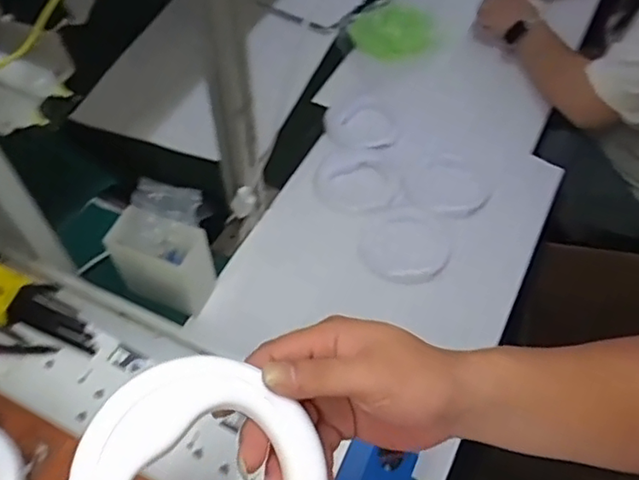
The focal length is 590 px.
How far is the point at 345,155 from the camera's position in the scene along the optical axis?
1.000m

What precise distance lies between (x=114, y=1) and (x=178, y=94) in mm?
332

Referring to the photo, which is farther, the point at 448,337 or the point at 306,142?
the point at 306,142

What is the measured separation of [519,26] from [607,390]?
0.901m

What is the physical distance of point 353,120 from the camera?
1.031 meters

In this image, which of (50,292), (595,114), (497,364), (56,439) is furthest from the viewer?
(595,114)

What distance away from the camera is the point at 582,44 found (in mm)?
1342

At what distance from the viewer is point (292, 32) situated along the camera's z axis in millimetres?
1125

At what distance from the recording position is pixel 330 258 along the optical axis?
0.840m

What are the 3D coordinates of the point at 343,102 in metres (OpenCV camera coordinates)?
(0.042, -0.246, 1.053)

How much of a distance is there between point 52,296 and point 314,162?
501 millimetres

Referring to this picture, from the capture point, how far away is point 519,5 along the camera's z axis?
1.123 metres

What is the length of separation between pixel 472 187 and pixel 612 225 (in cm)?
49.6

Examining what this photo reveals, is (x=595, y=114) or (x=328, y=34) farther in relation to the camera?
(x=328, y=34)

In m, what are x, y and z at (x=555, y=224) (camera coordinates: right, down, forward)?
(0.507, -0.034, 1.301)

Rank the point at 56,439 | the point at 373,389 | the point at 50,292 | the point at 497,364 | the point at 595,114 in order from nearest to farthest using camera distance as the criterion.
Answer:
the point at 373,389, the point at 497,364, the point at 56,439, the point at 50,292, the point at 595,114

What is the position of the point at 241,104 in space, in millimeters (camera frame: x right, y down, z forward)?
(-93, -160, 693)

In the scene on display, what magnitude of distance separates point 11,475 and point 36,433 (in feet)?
0.131

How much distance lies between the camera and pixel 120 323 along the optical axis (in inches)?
24.06

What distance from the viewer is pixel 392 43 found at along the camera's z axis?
1.196 m

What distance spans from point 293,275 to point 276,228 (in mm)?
72

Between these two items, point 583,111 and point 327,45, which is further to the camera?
point 327,45

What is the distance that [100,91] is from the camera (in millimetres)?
1031
